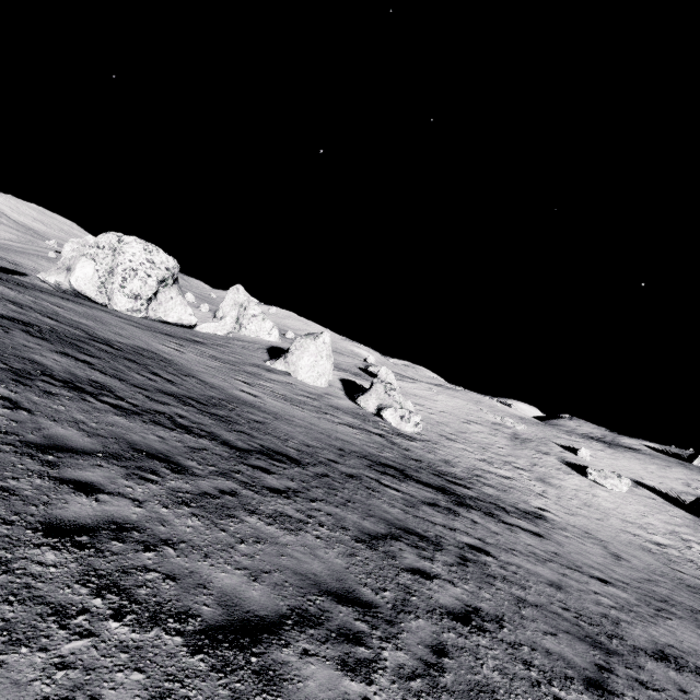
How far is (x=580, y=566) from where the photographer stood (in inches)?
483

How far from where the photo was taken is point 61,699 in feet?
7.78

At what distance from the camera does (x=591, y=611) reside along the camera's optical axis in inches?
334

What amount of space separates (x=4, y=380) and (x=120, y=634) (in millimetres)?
6701

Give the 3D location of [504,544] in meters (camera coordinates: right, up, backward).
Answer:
(4.88, -6.13, -11.05)

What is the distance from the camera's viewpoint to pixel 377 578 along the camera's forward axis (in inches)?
229

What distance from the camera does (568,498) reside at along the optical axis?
27.1 m

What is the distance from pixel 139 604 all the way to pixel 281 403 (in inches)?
617

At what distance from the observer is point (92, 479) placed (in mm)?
5004

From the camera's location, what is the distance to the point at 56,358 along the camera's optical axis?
1012 centimetres

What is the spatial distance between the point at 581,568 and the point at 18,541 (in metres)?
15.2

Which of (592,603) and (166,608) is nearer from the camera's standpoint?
(166,608)

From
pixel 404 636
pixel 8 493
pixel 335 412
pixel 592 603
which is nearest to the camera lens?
pixel 8 493

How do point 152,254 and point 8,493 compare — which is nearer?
point 8,493

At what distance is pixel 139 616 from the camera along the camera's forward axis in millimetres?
3223

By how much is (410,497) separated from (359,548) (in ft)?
18.7

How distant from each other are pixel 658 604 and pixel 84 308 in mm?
32908

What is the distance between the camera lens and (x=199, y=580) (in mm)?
4000

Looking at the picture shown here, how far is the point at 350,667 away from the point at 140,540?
9.15 feet

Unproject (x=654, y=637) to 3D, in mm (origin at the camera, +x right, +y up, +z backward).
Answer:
(7466, -7037, -8578)

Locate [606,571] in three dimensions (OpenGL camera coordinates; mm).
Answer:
(9584, -8276, -13078)

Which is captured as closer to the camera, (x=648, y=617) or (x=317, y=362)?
(x=648, y=617)

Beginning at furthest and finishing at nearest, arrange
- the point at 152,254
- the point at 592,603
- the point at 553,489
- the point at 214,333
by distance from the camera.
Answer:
1. the point at 214,333
2. the point at 152,254
3. the point at 553,489
4. the point at 592,603
